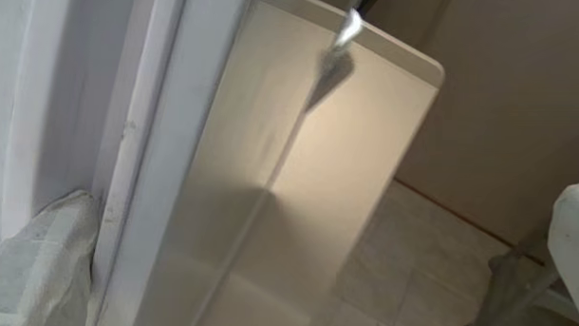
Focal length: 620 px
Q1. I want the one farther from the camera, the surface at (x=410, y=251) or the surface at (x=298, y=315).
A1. the surface at (x=410, y=251)

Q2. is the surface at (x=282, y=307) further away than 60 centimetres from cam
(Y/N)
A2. N

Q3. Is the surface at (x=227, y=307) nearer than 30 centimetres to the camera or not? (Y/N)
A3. N

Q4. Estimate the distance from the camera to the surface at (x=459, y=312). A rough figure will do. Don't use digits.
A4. one hundred ninety-one centimetres

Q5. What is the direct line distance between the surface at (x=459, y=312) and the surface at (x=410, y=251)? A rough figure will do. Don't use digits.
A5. twenty-five centimetres

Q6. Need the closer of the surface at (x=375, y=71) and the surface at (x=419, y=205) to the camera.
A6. the surface at (x=375, y=71)

